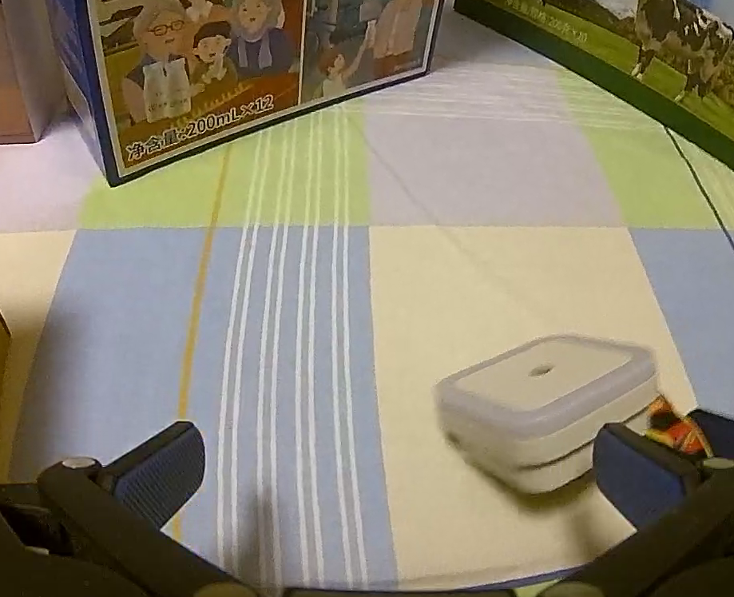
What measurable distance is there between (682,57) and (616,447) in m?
0.340

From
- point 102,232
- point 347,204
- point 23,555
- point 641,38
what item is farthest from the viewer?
point 641,38

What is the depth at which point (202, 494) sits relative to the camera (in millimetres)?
201

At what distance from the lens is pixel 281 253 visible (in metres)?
0.274

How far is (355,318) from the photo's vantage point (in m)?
0.255

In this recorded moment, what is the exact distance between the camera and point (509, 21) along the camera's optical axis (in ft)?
1.405

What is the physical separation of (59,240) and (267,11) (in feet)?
0.504

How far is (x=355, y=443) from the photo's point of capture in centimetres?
21.9

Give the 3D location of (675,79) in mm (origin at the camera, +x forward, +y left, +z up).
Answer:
(357, -214, 153)

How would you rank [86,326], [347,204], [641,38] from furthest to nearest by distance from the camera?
[641,38] > [347,204] > [86,326]

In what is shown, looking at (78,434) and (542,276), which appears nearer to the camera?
(78,434)

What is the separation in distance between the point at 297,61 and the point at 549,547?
0.270m

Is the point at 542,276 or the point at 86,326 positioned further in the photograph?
the point at 542,276

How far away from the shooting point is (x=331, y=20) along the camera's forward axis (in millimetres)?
302

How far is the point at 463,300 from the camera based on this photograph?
26.7 cm

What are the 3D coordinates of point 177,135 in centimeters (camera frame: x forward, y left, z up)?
(29.4, 10.0, 8.5)

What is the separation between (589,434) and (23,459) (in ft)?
0.672

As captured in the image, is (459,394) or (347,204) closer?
(459,394)

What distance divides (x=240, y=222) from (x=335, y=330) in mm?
77

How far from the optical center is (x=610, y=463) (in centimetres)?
12.2

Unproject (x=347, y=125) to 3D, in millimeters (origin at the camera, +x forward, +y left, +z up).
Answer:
(340, 12, 101)

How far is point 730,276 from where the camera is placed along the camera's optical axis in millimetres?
295

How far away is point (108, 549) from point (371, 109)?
32.3 centimetres
